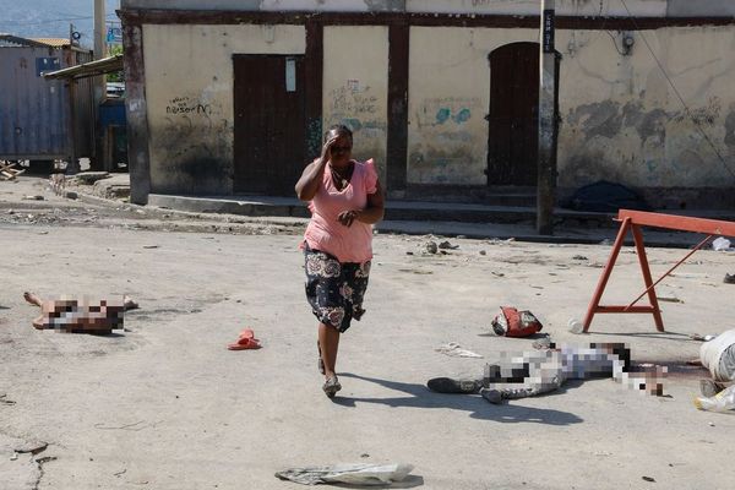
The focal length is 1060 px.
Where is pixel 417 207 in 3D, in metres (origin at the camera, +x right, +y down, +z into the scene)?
(0.82, -0.62, 17.52)

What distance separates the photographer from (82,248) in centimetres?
1252

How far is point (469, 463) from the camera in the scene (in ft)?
16.9

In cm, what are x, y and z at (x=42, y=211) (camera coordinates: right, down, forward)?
(-538, -56, 1748)

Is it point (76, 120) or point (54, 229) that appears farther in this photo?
point (76, 120)

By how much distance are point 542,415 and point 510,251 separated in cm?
824

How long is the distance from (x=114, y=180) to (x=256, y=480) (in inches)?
731

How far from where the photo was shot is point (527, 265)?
12789 mm

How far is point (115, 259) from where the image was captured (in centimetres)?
1169

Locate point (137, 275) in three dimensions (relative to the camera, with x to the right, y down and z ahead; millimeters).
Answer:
(-2301, 301, 10594)

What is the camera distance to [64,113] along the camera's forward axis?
2597 centimetres

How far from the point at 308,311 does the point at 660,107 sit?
11.2 metres

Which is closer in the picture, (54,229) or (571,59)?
(54,229)

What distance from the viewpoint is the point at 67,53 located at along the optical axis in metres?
26.9

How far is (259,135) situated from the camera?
1878 cm

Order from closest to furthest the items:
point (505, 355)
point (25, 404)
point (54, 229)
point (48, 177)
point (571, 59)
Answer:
1. point (25, 404)
2. point (505, 355)
3. point (54, 229)
4. point (571, 59)
5. point (48, 177)

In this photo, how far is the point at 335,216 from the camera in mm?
6301

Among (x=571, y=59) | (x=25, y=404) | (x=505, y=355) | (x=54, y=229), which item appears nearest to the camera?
(x=25, y=404)

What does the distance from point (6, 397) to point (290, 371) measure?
71.8 inches

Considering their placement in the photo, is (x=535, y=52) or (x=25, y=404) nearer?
(x=25, y=404)

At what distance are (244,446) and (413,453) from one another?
2.78 feet

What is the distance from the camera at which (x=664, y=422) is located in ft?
19.5

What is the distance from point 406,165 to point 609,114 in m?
3.63
